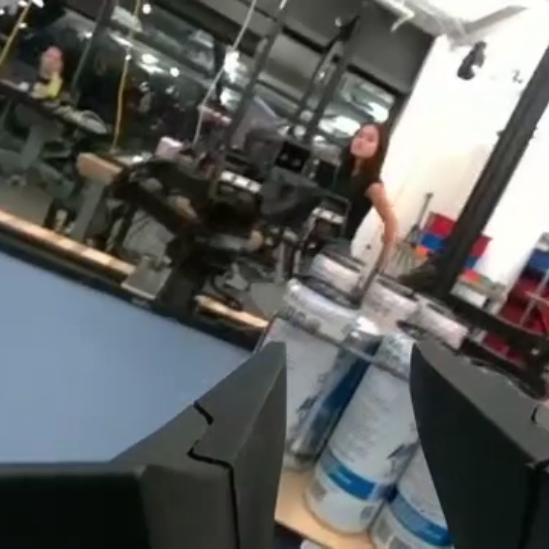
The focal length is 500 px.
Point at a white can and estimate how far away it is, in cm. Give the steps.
Pixel: (371, 444)
Opposite edges: (344, 415), (414, 452)
Span in the image = √((414 - 344)² + (452 - 415)²) = 79 px
Actual span ≈ 5.7 cm
Distance from the camera = focal length · actual span / span in the image = 500 · 5.7 / 79 = 36.1 cm
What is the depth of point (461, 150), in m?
4.33
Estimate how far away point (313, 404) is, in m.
0.38
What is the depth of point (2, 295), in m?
0.55
